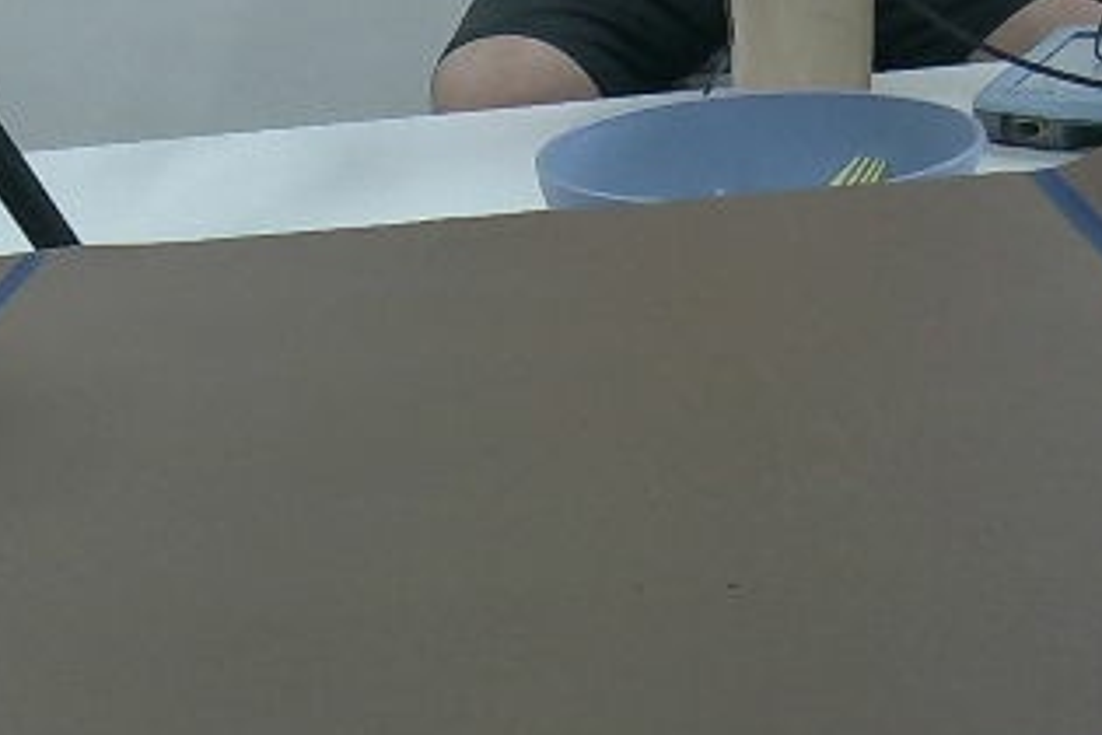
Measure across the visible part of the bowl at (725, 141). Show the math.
Real span ≈ 19.8 cm
Opposite edges: (536, 161), (975, 121)
Apparent span = √((975 - 536)² + (161 - 121)²) = 441 px
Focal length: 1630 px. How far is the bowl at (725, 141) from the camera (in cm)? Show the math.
Depth = focal length · real span / apparent span = 1630 · 19.8 / 441 = 73.2 cm
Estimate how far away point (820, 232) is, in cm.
59.1
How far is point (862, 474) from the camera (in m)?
0.415
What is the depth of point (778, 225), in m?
0.601
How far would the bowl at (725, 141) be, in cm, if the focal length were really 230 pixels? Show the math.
Depth = focal length · real span / apparent span = 230 · 19.8 / 441 = 10.3 cm
